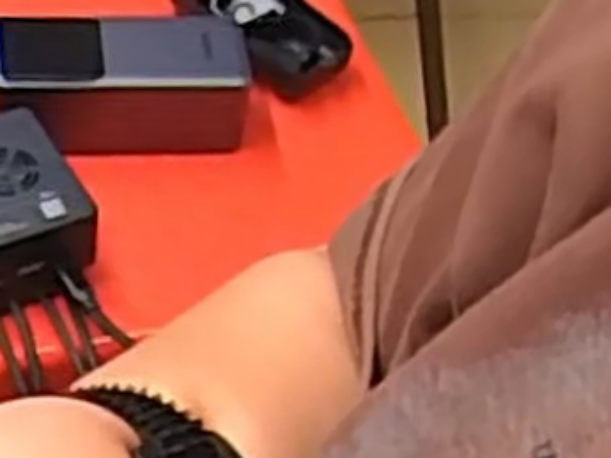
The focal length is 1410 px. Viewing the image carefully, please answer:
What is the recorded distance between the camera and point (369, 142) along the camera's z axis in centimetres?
75.2

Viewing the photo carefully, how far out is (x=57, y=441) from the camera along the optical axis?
0.270 m

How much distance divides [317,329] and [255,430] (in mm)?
51

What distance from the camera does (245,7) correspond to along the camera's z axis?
78.8 cm

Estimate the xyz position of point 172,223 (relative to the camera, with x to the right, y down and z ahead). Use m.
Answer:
(-0.066, -0.003, 0.696)

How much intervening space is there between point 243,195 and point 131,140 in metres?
0.063

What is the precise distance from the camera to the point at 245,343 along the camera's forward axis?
0.346 meters

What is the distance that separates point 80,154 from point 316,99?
13.2cm

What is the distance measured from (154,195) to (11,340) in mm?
116

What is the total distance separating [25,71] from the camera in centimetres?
68.8

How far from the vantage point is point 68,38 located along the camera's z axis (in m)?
0.701

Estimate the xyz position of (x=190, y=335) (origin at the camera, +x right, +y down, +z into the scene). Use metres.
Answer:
(-0.029, 0.026, 0.348)

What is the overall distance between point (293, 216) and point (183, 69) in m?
0.094

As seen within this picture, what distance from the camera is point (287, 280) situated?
38.3 cm

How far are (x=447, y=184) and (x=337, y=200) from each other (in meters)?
0.410

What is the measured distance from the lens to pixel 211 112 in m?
0.711

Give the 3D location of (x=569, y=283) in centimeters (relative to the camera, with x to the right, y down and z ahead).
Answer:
(4.2, 0.9, 23.2)

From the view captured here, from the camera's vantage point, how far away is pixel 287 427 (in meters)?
0.317
